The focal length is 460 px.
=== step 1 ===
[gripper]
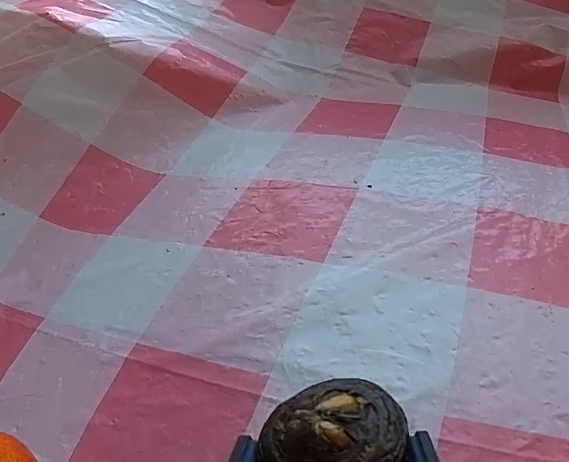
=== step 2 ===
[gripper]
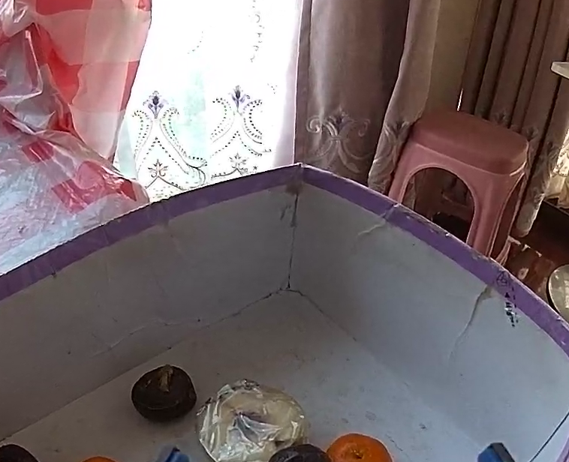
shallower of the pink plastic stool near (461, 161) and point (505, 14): pink plastic stool near (461, 161)
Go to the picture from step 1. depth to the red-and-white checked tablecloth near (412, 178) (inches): 8.9
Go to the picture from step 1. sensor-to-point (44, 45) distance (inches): 10.1
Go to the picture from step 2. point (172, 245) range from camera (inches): 11.6
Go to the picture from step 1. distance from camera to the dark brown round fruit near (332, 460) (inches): 3.8
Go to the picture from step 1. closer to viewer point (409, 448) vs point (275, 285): point (409, 448)
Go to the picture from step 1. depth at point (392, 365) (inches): 5.6
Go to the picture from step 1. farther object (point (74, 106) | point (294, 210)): point (74, 106)
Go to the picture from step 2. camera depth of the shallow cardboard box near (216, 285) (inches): 13.2
